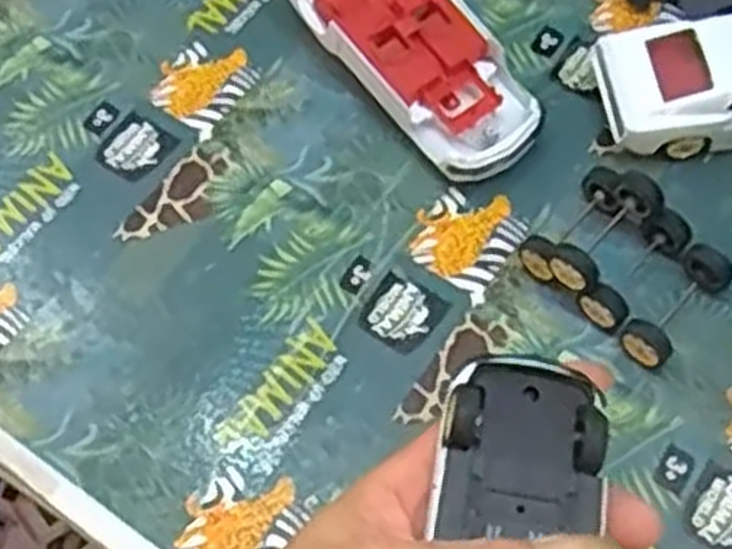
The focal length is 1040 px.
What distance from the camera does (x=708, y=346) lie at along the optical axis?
1.302ft

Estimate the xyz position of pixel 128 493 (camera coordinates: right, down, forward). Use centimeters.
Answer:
(-8.6, 7.9, 38.6)

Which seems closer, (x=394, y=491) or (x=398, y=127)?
(x=394, y=491)

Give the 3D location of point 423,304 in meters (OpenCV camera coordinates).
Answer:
(0.023, 0.012, 0.413)

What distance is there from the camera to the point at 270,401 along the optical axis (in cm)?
39.7

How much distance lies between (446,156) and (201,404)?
140 mm

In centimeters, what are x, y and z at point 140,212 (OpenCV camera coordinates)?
(-9.4, -2.6, 44.1)

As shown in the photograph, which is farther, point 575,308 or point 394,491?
point 575,308

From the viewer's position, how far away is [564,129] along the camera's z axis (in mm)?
444

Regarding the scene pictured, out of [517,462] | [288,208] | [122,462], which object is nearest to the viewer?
[517,462]

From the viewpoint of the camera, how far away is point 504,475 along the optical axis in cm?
32.0

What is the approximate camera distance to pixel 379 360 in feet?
1.323

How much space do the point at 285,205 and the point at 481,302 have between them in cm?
9.3

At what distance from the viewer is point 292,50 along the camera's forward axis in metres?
0.476

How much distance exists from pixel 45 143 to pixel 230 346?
0.438ft

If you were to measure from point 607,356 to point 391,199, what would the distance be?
11.0 cm

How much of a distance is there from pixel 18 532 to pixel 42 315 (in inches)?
29.16

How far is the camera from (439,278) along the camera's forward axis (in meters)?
0.419

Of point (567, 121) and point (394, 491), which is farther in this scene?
point (567, 121)

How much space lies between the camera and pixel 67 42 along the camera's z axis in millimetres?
487

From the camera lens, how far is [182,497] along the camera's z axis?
15.06 inches

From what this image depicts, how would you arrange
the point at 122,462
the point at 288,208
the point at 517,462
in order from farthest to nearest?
the point at 288,208 → the point at 122,462 → the point at 517,462

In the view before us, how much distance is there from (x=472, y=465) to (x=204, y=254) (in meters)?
0.162
